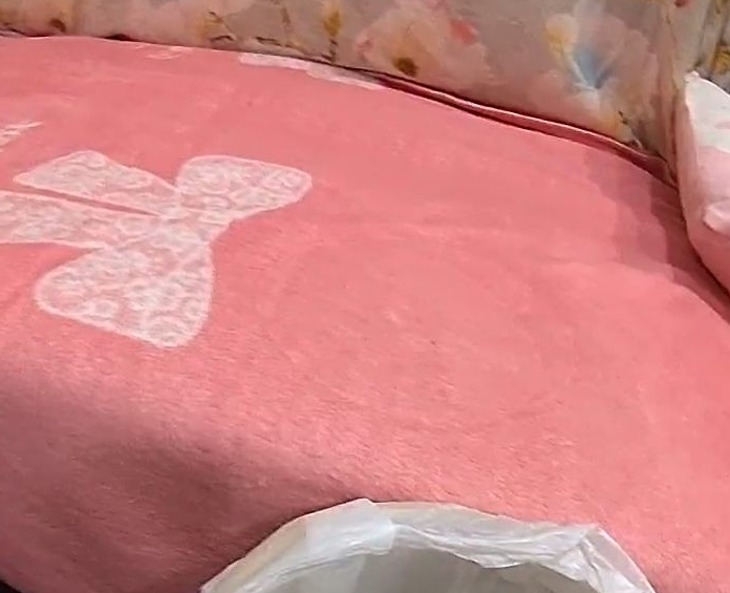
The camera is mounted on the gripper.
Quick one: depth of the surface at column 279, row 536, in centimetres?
roughly 26.4 cm

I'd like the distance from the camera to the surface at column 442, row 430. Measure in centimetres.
roughly 33.8 cm

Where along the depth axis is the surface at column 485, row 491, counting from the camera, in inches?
roughly 12.2 in

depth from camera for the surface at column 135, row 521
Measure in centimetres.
roughly 33.6 cm

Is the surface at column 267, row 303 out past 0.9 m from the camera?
no

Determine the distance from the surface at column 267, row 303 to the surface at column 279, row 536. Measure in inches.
roughly 6.4 in

